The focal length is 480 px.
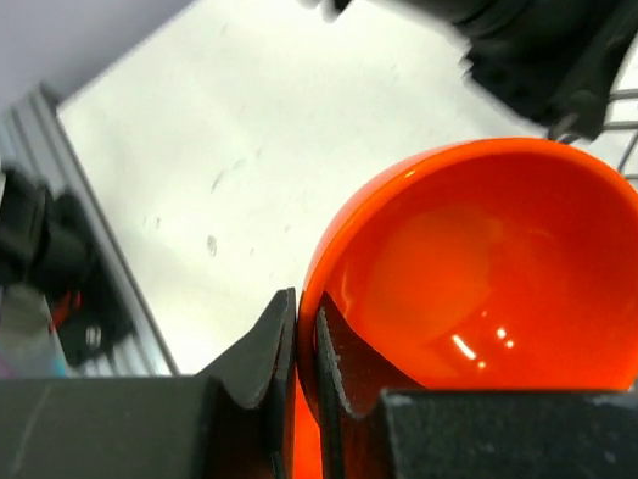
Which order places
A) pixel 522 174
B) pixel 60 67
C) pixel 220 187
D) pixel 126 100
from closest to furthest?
pixel 522 174, pixel 220 187, pixel 126 100, pixel 60 67

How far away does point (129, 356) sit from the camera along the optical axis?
41.6cm

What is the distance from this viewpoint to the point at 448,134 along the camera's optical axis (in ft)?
1.37

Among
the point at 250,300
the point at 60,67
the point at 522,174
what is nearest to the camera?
the point at 522,174

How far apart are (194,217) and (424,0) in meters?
0.32

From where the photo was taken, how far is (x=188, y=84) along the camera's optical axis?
0.53 m

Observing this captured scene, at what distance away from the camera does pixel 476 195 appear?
165 millimetres

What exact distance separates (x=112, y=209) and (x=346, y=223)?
438mm

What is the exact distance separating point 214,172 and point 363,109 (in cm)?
15.7

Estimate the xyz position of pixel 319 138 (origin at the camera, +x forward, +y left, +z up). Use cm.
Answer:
(45.3, 0.0, 9.6)

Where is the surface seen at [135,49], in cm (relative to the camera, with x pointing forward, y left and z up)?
(58.5, 22.9, 23.7)

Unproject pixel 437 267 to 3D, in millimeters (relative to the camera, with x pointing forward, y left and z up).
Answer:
(181, -44, -10)

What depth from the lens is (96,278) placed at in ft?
1.46

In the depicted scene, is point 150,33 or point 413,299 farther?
point 150,33

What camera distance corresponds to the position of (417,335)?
0.19 meters

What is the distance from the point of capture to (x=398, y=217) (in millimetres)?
170

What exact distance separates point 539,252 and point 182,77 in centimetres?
47.6

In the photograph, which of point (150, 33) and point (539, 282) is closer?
point (539, 282)

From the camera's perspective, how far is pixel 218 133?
49.2 centimetres

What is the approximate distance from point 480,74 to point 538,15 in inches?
2.62

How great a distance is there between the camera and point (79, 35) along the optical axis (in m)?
0.59

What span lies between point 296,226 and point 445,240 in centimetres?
25.6

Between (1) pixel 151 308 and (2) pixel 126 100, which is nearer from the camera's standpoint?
(1) pixel 151 308
